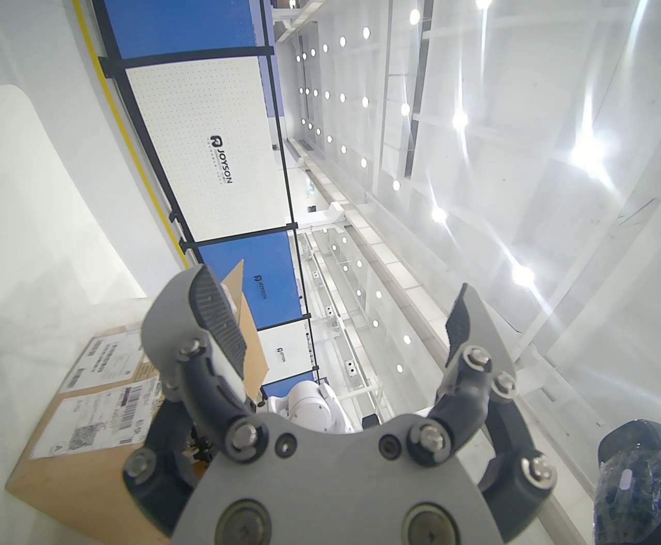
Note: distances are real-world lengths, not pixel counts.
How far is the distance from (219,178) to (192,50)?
3.036ft

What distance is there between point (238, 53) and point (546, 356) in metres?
5.71

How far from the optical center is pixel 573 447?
3576 mm

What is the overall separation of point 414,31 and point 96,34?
6.26 metres

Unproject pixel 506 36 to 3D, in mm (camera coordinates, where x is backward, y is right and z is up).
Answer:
(-3507, 2683, 3748)

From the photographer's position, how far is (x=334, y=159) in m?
9.71

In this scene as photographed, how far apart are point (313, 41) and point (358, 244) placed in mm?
7297

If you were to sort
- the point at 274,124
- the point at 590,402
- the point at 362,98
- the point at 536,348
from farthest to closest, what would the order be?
the point at 362,98 → the point at 536,348 → the point at 590,402 → the point at 274,124

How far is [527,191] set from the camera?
3914mm

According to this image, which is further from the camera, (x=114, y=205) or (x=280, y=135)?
(x=280, y=135)

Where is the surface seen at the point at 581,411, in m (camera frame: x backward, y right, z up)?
(-3.449, 3.769, -2.148)

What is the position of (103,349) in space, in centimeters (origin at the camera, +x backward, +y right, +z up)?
(-33.5, -33.6, -11.0)

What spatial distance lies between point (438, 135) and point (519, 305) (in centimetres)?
392.7

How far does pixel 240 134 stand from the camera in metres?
2.05

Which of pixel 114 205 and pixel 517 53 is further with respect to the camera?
pixel 517 53

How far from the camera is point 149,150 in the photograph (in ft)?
6.29

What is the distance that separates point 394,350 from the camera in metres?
7.33

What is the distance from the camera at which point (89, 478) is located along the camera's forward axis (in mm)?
195

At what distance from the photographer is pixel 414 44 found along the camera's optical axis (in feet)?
17.22

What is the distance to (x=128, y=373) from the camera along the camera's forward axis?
0.29 metres

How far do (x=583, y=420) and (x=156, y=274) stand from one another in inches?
232.16

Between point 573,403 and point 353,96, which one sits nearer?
point 573,403

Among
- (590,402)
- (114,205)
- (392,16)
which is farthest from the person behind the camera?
(392,16)
